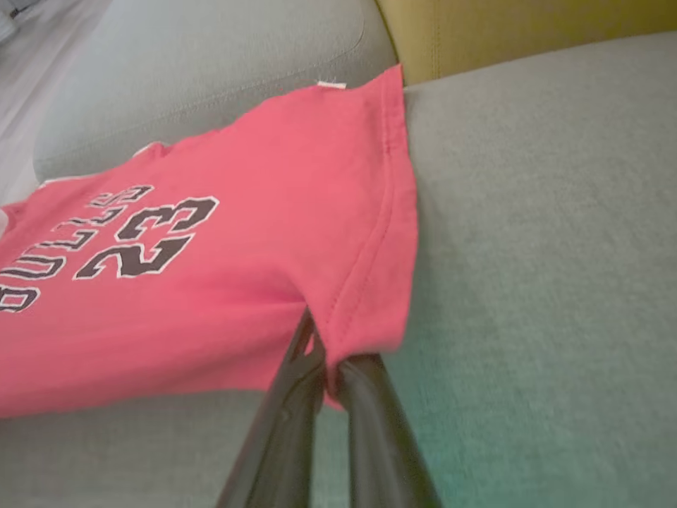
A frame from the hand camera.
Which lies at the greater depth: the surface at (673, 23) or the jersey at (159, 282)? surface at (673, 23)
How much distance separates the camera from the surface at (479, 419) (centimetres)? 14.0
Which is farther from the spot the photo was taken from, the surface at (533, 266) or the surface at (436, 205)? surface at (436, 205)
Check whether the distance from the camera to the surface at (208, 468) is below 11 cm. no
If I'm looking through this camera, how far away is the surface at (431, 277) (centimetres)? 18.0
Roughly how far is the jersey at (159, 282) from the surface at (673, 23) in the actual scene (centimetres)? 53.1
